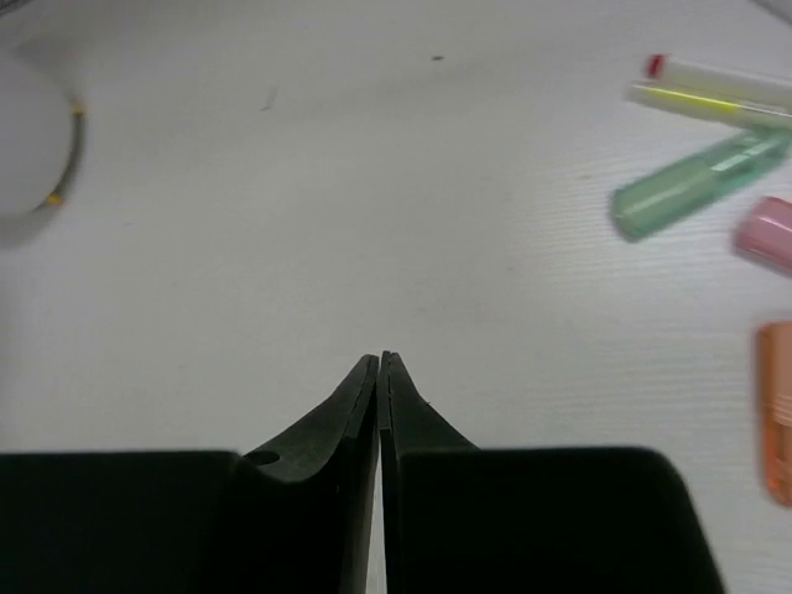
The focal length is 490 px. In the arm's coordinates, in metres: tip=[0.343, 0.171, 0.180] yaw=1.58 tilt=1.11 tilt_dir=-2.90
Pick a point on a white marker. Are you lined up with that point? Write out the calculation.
White marker: pixel (719, 81)
Going straight down, the gripper lands at: (501, 376)
Gap right in the picture ≈ 0.124 m
Gap up in the picture ≈ 0.147 m
Picture right, in the arm's axes = (cos(yaw), sin(yaw)) = (cos(1.58), sin(1.58)) = (-0.009, 1.000)
Picture up, in the arm's axes = (-sin(yaw), cos(yaw)) = (-1.000, -0.009)
Move = gap right · picture right + gap up · picture up = 0.124 · (-0.009, 1.000) + 0.147 · (-1.000, -0.009) = (-0.148, 0.123) m
Goal = tip + move = (0.343, 0.171) + (-0.148, 0.123) = (0.195, 0.294) m
Distance to move = √((-0.148)² + 0.123²) = 0.192 m
Lined up (within 0.02 m)? 0.192 ≥ 0.02, so no
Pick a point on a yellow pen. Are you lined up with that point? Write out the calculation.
Yellow pen: pixel (746, 114)
Going straight down, the gripper lands at: (501, 376)
Gap right in the picture ≈ 0.134 m
Gap up in the picture ≈ 0.126 m
Picture right, in the arm's axes = (cos(yaw), sin(yaw)) = (cos(1.58), sin(1.58)) = (-0.009, 1.000)
Picture up, in the arm's axes = (-sin(yaw), cos(yaw)) = (-1.000, -0.009)
Move = gap right · picture right + gap up · picture up = 0.134 · (-0.009, 1.000) + 0.126 · (-1.000, -0.009) = (-0.127, 0.133) m
Goal = tip + move = (0.343, 0.171) + (-0.127, 0.133) = (0.216, 0.304) m
Distance to move = √((-0.127)² + 0.133²) = 0.184 m
Lined up (within 0.02 m)? 0.184 ≥ 0.02, so no
